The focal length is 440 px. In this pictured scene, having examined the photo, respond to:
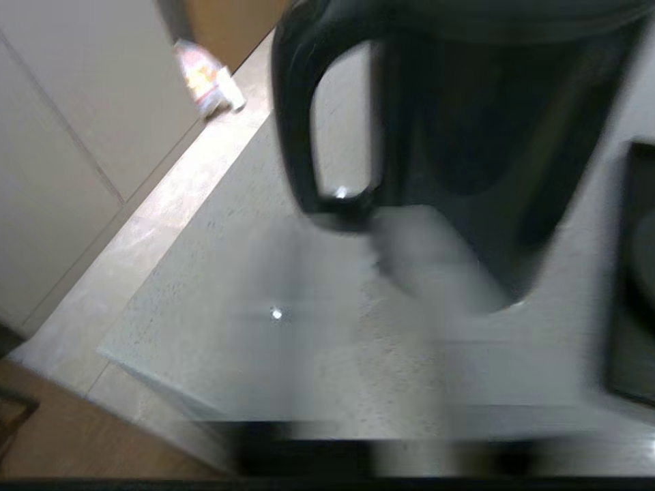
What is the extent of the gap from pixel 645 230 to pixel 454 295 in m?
0.151

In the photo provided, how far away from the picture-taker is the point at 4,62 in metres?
1.106

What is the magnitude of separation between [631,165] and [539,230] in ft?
0.655

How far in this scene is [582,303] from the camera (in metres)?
0.337

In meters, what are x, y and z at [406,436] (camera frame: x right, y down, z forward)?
(0.052, 0.127, 0.294)

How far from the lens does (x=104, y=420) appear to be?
3.819 ft

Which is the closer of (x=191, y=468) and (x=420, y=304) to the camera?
(x=420, y=304)

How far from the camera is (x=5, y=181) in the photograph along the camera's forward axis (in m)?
1.177

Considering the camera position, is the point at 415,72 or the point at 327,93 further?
the point at 327,93

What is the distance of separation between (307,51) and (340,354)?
0.714ft

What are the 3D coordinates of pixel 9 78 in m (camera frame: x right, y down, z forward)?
(-0.827, -0.433, 1.125)

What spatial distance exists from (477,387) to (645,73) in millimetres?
413

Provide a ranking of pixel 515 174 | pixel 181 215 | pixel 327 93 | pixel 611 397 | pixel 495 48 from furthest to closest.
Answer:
pixel 181 215, pixel 327 93, pixel 611 397, pixel 515 174, pixel 495 48

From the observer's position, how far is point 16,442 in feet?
3.804

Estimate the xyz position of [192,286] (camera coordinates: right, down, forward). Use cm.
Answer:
(-12.0, 3.6, 38.6)

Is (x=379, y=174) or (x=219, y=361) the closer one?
(x=379, y=174)

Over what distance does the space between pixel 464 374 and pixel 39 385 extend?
1.360 meters

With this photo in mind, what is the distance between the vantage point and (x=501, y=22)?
0.570 feet

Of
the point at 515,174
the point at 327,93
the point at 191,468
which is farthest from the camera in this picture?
the point at 191,468

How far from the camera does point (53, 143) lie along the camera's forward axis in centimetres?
128.1

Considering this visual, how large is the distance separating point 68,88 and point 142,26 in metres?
0.366

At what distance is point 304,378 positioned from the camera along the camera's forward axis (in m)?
0.326

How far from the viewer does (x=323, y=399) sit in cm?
31.5
